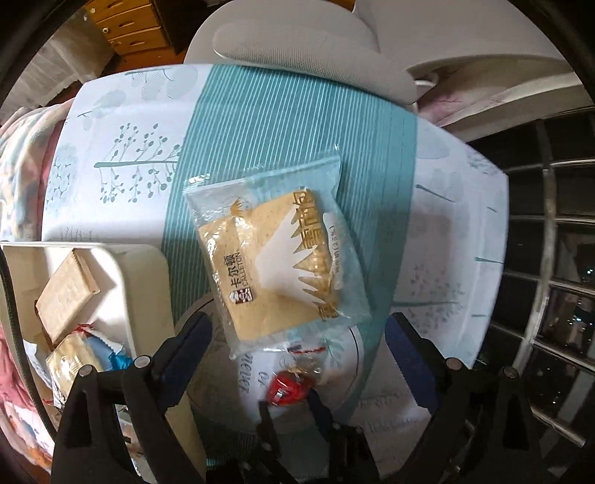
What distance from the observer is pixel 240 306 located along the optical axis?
7.52 inches

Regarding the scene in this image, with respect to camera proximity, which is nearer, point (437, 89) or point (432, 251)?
point (432, 251)

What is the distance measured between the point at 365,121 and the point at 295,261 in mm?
151

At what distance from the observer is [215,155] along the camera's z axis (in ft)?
0.61

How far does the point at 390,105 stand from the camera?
0.19m

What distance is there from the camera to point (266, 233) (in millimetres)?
187

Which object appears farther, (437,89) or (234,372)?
(437,89)

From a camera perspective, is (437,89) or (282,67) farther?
(437,89)

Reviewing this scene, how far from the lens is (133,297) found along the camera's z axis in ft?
0.38

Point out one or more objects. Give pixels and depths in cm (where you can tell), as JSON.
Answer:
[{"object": "packet", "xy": [288, 387], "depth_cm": 19.7}, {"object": "round plate", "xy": [355, 346], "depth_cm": 21.6}, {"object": "white bin", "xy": [141, 294], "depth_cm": 12.9}, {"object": "metal railing", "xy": [550, 261]}]

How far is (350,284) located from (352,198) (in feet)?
0.26

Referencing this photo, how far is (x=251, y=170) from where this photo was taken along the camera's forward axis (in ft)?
0.62

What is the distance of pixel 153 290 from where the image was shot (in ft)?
0.49

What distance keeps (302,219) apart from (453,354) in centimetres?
28.5

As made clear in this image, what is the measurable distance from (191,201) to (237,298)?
9.3 cm

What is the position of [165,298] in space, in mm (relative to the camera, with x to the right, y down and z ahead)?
(-115, 40, 177)

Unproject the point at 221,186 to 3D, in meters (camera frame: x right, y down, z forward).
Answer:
(-0.063, -0.056, 0.181)

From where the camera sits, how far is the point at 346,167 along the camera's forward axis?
19.3 centimetres
